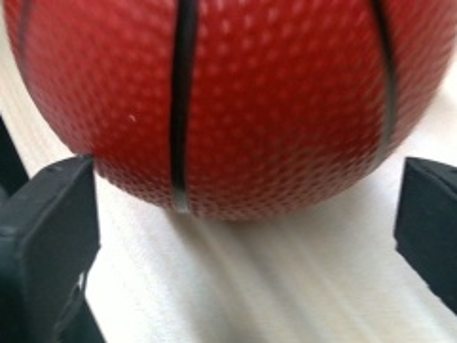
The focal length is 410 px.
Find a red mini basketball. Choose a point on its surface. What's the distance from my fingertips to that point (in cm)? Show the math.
Where the fingertips would meet: pixel (242, 175), depth ≈ 11.2 cm
Red mini basketball: pixel (234, 48), depth ≈ 8.5 cm
Forward = object depth - fingertip depth = 8.5 - 11.2 = -2.7 cm
Right of the fingertips ≈ -0.4 cm
Down from the fingertips ≈ -2.8 cm
Total distance = √(forward² + right² + down²) = √((-2.7)² + (-0.4)² + (-2.8)²) = 3.9 cm
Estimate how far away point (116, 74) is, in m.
0.094
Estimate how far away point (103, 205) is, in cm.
17.2
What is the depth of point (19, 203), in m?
0.073
